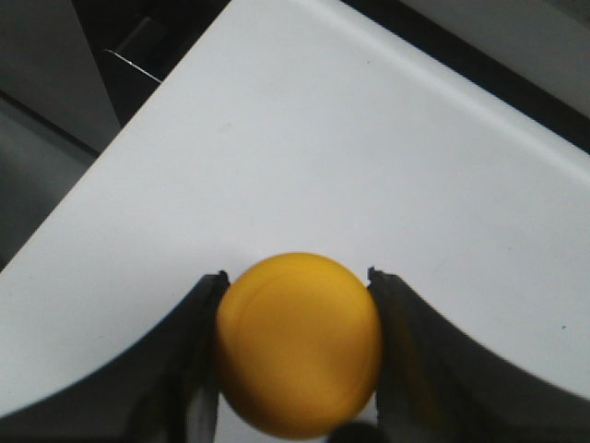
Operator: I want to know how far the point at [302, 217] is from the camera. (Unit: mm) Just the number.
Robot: 186
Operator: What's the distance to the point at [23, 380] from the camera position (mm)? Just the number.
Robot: 150
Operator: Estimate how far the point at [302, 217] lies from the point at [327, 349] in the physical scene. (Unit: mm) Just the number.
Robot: 91
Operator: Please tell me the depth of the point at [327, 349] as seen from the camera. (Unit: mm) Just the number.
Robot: 99
